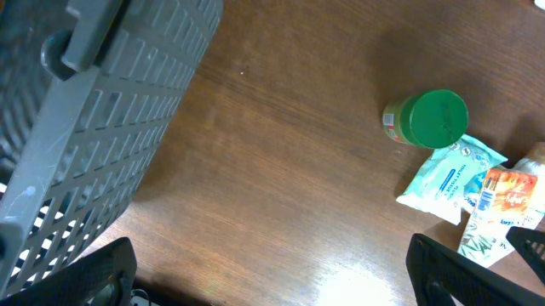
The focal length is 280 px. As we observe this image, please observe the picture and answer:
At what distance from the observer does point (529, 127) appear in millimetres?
386

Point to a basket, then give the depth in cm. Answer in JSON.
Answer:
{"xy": [85, 110], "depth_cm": 15.0}

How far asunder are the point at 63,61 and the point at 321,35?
0.320 metres

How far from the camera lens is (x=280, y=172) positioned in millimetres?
396

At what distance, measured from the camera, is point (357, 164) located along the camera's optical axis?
15.52 inches

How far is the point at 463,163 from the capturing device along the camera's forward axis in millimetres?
346

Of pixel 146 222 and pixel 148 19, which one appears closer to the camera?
pixel 148 19

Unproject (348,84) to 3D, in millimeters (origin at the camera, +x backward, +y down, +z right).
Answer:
(-379, -95, 103)

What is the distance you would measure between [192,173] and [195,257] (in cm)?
12.8

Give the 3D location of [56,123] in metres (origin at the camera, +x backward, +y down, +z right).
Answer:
(-0.139, -0.015, -0.110)

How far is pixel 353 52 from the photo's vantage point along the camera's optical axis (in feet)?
1.226

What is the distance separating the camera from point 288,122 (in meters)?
0.386

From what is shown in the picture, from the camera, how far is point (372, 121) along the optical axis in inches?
15.19

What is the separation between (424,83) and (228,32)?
0.277 metres

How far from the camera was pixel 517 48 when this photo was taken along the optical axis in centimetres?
37.2

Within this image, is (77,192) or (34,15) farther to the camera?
(34,15)

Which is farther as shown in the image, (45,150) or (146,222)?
(146,222)

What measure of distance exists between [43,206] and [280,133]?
274mm
